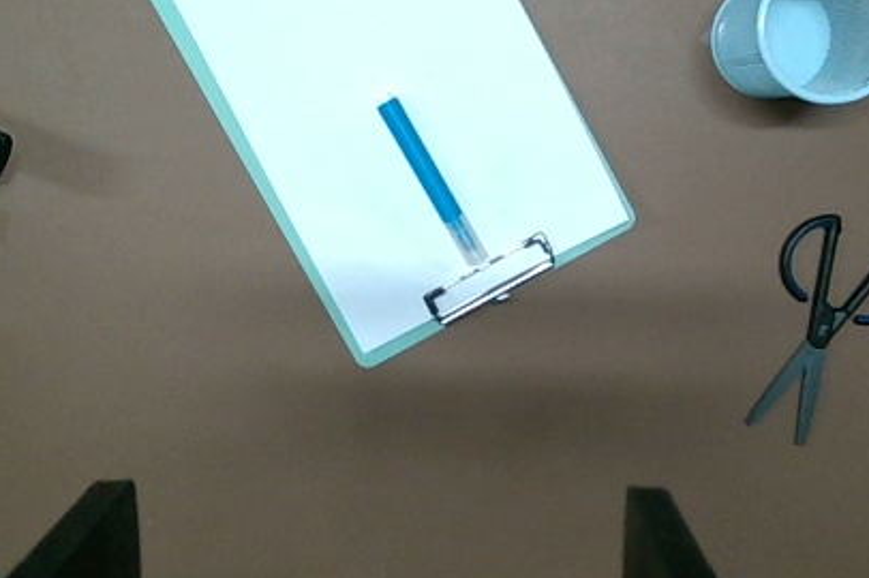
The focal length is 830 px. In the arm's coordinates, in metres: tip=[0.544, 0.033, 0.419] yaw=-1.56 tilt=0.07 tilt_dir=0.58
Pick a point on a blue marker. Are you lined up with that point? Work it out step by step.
Blue marker: at (392, 112)
Where the gripper would land: (445, 256)
Error right in the picture ≈ -0.034 m
Error up in the picture ≈ 0.100 m
Picture right, in the arm's axes = (cos(yaw), sin(yaw)) = (cos(-1.56), sin(-1.56)) = (0.011, -1.000)
Picture up, in the arm's axes = (-sin(yaw), cos(yaw)) = (1.000, 0.011)
Move = error right · picture right + error up · picture up = -0.034 · (0.011, -1.000) + 0.100 · (1.000, 0.011) = (0.100, 0.035) m
Goal = tip + move = (0.544, 0.033) + (0.100, 0.035) = (0.644, 0.068) m
Length of the move = √(0.100² + 0.035²) = 0.106 m
Lined up (within 0.02 m)? 0.106 ≥ 0.02, so no
